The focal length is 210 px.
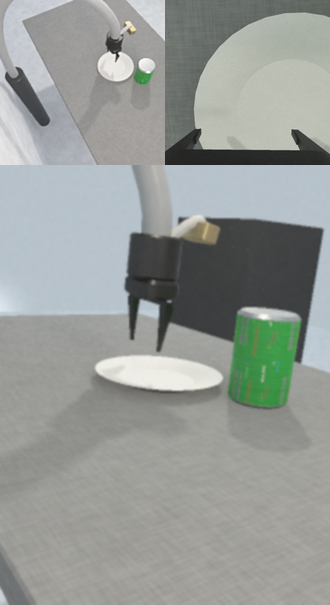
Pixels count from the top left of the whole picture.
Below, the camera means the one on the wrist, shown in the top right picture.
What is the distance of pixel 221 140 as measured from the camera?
0.607ft

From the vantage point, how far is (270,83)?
0.594ft

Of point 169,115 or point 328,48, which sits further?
point 169,115

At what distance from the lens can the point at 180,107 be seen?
0.191 meters

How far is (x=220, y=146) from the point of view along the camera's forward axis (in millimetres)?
186

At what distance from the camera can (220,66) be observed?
0.555 feet

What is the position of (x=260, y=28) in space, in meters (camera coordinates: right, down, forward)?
(0.010, -0.042, 0.162)

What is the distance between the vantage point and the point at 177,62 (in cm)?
18.2

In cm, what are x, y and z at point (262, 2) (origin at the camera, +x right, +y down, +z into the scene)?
(1.2, -6.6, 17.0)

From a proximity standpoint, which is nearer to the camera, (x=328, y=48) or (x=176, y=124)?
(x=328, y=48)

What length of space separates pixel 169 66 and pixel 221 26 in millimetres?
59

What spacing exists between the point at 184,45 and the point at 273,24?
7.8 centimetres

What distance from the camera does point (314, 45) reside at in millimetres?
167

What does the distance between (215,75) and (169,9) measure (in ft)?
0.222

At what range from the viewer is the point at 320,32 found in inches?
6.41
